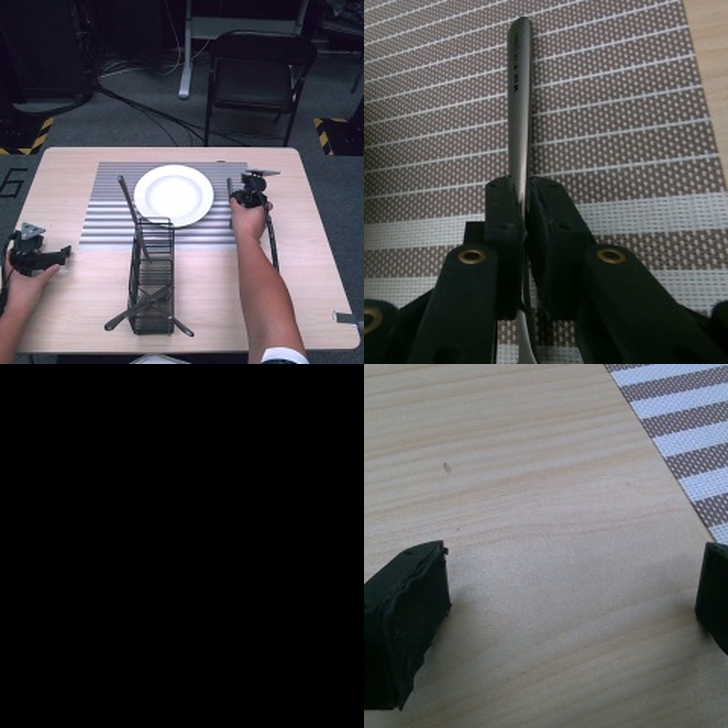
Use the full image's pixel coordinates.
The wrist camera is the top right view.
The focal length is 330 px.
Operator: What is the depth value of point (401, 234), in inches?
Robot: That's 5.1 in.
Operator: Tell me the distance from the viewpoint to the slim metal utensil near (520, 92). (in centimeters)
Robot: Looks like 13.0 cm.
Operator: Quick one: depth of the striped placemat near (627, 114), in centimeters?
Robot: I'd estimate 12.4 cm.
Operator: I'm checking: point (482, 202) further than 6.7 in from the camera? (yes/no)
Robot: No
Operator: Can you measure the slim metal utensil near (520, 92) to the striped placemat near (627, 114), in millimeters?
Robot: Roughly 41 mm.
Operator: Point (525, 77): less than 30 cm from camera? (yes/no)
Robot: Yes
